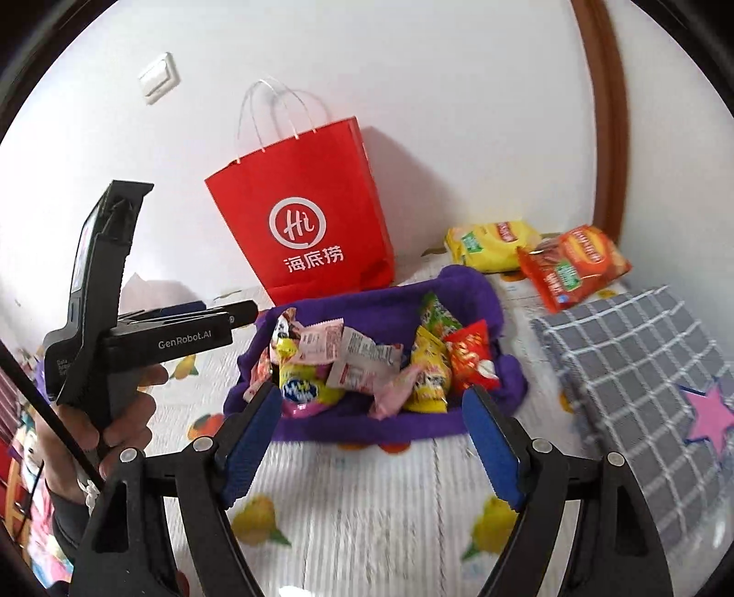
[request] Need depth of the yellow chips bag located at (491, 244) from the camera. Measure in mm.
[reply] 419 mm.
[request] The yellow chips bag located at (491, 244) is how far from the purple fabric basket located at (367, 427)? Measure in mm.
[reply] 336 mm.
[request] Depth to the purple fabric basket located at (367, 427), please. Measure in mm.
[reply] 255 mm.
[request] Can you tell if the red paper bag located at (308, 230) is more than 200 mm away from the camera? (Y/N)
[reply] Y.
